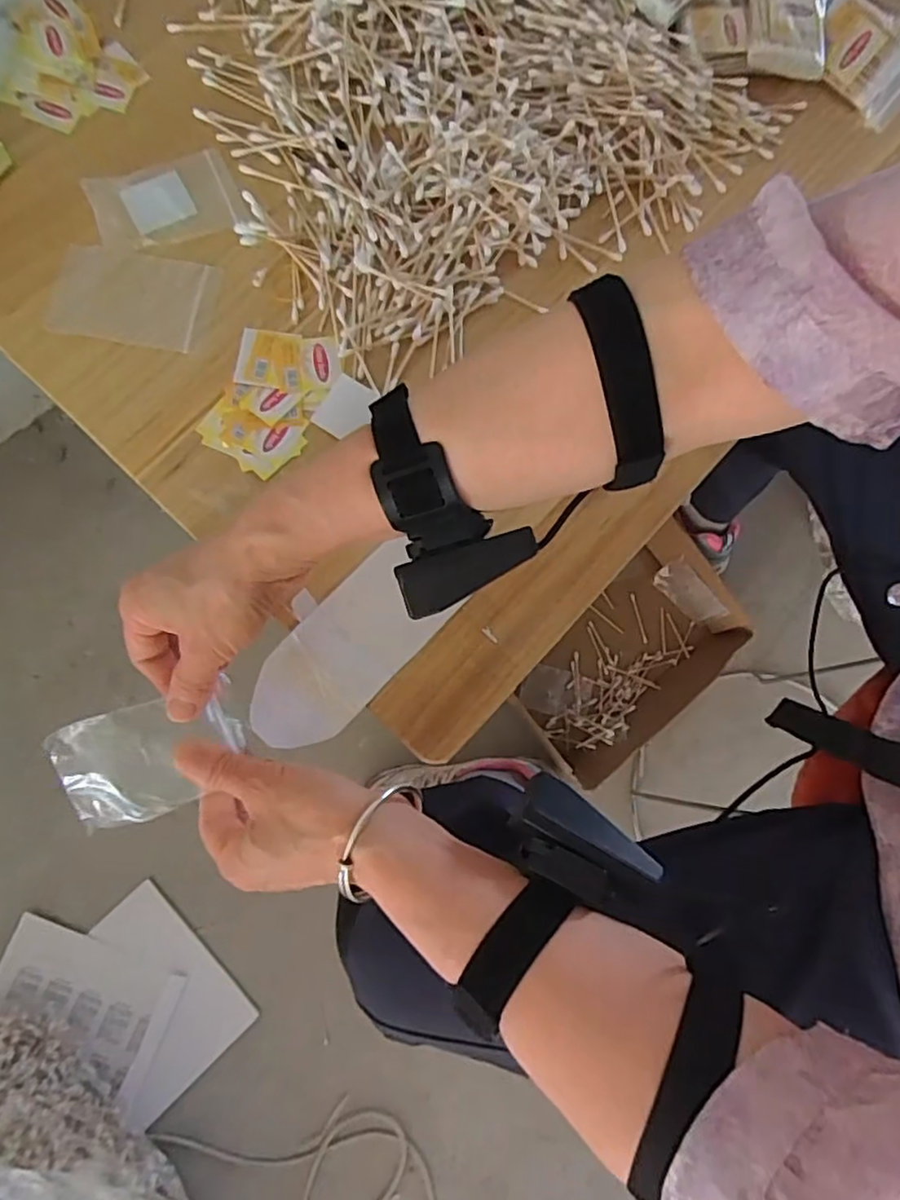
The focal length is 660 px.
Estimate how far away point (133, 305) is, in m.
0.449
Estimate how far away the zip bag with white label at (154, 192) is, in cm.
46.2
